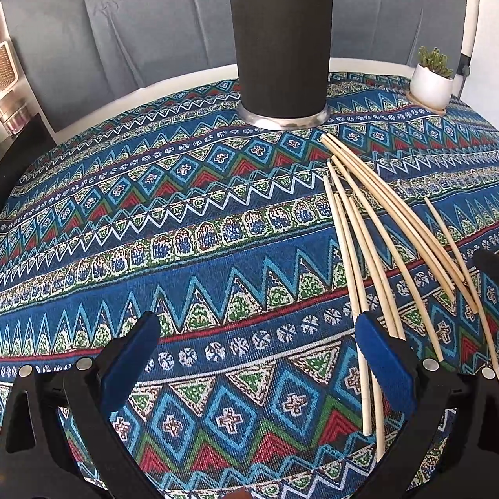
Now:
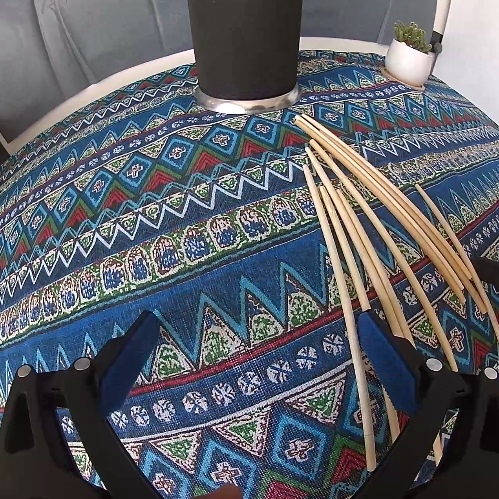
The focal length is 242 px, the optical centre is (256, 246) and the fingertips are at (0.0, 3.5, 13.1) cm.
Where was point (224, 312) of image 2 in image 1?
[249, 282]
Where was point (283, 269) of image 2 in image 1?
[299, 255]
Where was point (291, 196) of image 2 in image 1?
[311, 200]
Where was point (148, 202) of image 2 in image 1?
[195, 195]
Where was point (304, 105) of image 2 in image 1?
[330, 125]
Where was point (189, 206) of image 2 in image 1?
[229, 201]
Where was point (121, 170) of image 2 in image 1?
[171, 168]
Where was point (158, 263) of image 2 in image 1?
[201, 242]
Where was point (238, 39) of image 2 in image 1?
[276, 65]
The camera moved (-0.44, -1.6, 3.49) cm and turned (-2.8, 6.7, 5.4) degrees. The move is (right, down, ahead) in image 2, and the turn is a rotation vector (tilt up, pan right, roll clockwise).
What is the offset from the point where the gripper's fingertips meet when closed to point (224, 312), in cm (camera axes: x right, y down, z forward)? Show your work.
Same point in image 1: (249, 282)
Lens distortion: small
With the camera's turn undone = (249, 282) rotated by (2.8, -6.7, -5.4) degrees = (224, 272)
Parallax in y = 272 - 312 = -40 px
Pixels from centre = 272 - 246 = 26 px
Depth = (focal length * move down - pixels from centre * move ahead) / parallax = (242 * (-1.6) - 26 * 3.49) / (-40) = (-387.2 - 90.74) / (-40) = -477.94 / (-40) = 11.9 cm
Right of the camera = (x - centre x) * depth / focal length = (224 - 256) * 11.9 / 242 = -1.6 cm
Down from the camera = (y - centre y) * depth / focal length = (312 - 246) * 11.9 / 242 = 3.2 cm
From the fingertips = (right, down, depth) - fingertips = (-1.6, 3.2, 11.9) - (0.0, 3.5, 13.1) = (-1.6, -0.3, -1.2) cm
Between the fingers? yes
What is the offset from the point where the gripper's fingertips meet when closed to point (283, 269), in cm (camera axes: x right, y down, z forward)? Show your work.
Same point in image 1: (299, 255)
Lens distortion: small
With the camera's turn undone = (299, 255) rotated by (2.8, -6.7, -5.4) degrees = (270, 240)
Parallax in y = 240 - 269 = -29 px
Pixels from centre = 240 - 246 = -6 px
Depth = (focal length * move down - pixels from centre * move ahead) / parallax = (242 * (-1.6) - (-6) * 3.49) / (-29) = (-387.2 - (-20.94)) / (-29) = -366.26 / (-29) = 12.6 cm
Right of the camera = (x - centre x) * depth / focal length = (283 - 256) * 12.6 / 242 = 1.4 cm
Down from the camera = (y - centre y) * depth / focal length = (269 - 246) * 12.6 / 242 = 1.2 cm
From the fingertips = (right, down, depth) - fingertips = (1.4, 1.2, 12.6) - (0.0, 3.5, 13.1) = (1.4, -2.3, -0.5) cm
Between the fingers? no
